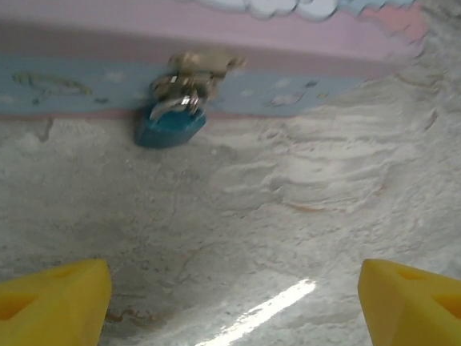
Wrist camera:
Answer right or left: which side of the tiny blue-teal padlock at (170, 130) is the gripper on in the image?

right

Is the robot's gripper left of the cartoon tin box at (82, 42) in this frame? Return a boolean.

False

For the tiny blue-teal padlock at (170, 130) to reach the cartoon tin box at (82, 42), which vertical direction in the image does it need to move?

up

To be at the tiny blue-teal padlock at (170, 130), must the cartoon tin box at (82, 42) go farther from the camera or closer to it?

farther

